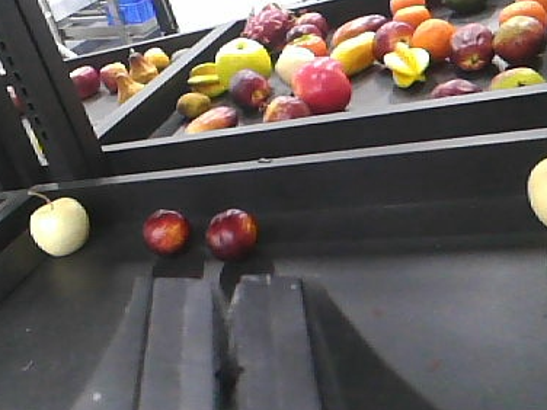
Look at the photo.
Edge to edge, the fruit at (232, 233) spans 6 centimeters.
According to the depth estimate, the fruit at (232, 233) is 84 centimeters from the camera.
